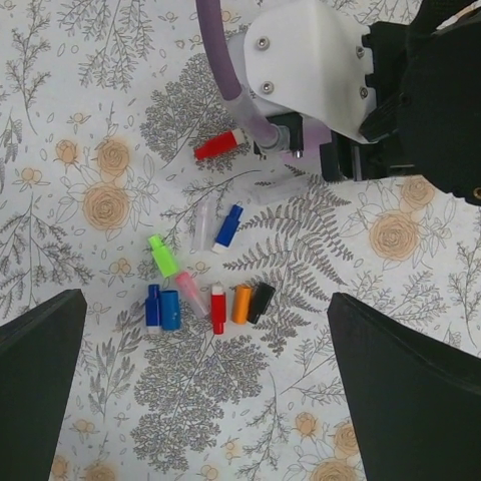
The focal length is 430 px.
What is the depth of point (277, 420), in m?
0.365
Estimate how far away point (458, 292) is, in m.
0.349
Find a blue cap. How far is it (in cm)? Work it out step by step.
Position in the image: (169, 298)
Edges: (169, 290), (171, 329)
Apparent size = √((171 - 169)² + (329 - 290)²) = 39 px
Physical size ≈ 3.2 cm
Depth = focal length · physical size / apparent size = 430 · 3.2 / 39 = 35.3 cm
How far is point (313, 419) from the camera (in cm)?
36.3
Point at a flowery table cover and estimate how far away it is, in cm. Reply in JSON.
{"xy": [1, 119], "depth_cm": 35.8}
